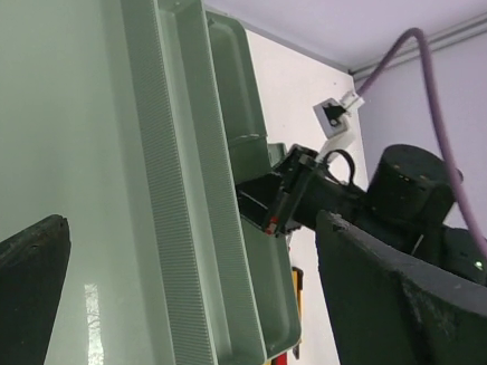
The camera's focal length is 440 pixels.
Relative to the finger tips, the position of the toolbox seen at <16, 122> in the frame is higher.
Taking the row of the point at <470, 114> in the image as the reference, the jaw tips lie below it.
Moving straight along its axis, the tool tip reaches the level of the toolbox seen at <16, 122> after 114 mm.
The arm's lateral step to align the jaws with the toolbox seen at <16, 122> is 109 mm to the left.
